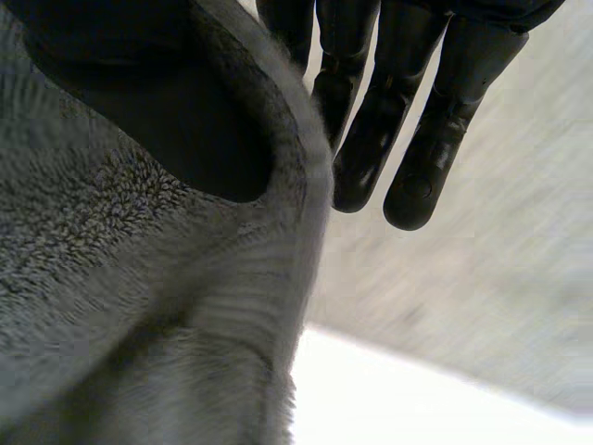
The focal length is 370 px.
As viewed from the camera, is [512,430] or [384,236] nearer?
[512,430]

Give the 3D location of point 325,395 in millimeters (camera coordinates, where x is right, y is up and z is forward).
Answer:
(40, -217, 449)

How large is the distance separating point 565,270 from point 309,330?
1.242ft

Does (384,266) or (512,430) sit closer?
(512,430)

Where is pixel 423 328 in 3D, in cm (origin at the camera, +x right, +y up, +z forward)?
(19.6, -16.4, 54.6)

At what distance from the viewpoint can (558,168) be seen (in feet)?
1.611

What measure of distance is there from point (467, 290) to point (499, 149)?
20.7cm

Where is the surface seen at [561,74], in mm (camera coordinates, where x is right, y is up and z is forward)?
(363, 197, 491)

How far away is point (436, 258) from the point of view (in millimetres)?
542

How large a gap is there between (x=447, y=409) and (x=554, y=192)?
1.060ft

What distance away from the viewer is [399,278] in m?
0.560

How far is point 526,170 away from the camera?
0.503m

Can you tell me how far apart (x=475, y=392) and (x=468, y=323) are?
3.90 inches

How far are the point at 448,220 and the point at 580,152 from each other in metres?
0.187

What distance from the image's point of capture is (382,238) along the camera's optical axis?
0.570 m

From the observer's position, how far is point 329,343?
0.591 meters

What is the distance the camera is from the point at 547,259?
19.43 inches

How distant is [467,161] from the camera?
0.529 metres

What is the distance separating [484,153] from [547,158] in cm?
7.9

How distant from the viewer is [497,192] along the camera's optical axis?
516mm
